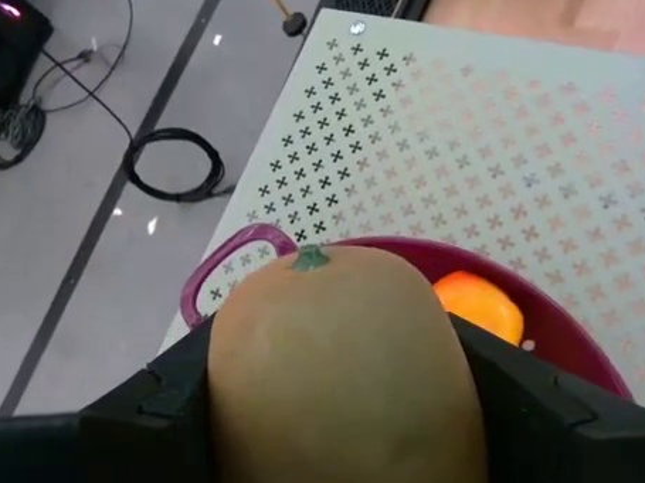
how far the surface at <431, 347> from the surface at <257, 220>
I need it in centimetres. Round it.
Approximately 19cm
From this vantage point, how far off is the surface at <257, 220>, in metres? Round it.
Approximately 0.26m
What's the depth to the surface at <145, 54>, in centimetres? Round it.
Approximately 176cm
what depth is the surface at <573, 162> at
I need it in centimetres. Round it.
Approximately 21cm
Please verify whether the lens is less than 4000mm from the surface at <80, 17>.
Yes
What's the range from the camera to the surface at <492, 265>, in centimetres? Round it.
Approximately 15cm
